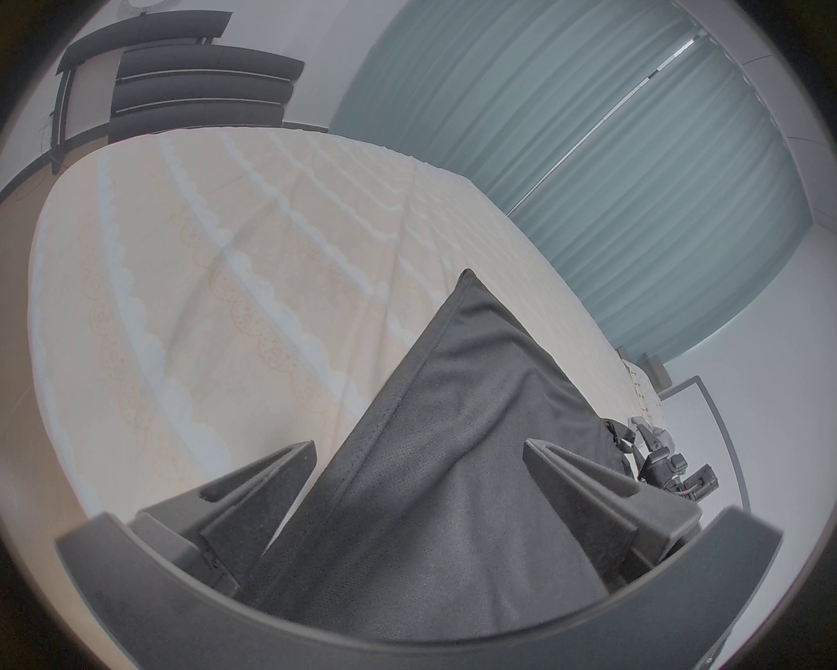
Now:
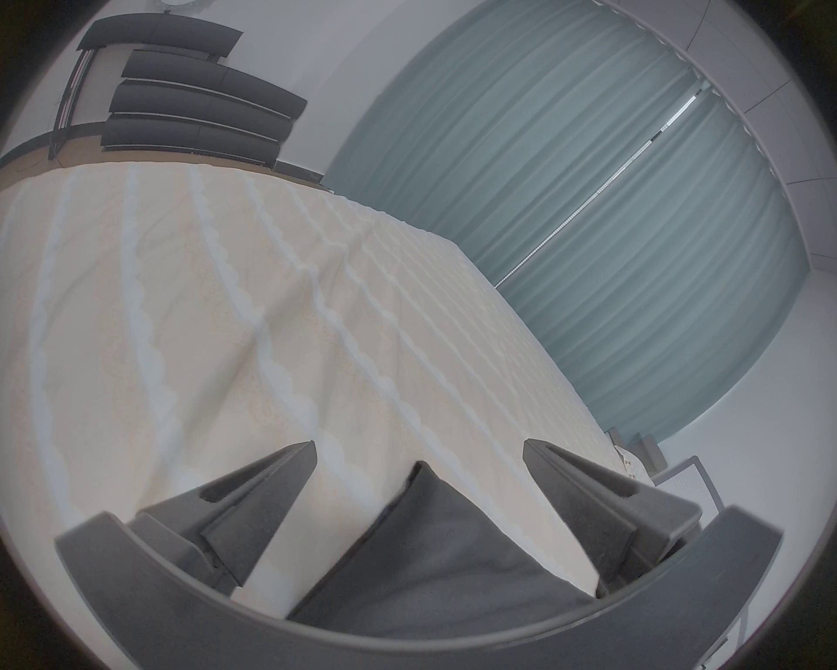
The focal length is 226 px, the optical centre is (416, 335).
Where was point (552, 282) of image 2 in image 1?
[557, 210]
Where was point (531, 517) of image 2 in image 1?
[543, 337]
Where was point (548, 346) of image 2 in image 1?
[557, 268]
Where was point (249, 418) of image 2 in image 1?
[410, 245]
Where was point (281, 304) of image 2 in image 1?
[397, 207]
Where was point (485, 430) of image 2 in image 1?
[508, 285]
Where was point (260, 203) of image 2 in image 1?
[350, 155]
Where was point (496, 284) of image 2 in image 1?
[508, 215]
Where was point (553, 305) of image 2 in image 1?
[560, 231]
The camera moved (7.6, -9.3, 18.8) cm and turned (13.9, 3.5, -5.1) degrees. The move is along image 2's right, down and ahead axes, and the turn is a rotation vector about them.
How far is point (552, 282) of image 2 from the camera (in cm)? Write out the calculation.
Same point in image 1: (557, 210)
Lens distortion: too large to triangulate
Depth ≈ 117.8 cm
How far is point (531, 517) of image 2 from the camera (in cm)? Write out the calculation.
Same point in image 1: (543, 337)
Lens distortion: too large to triangulate
Depth ≈ 19.9 cm
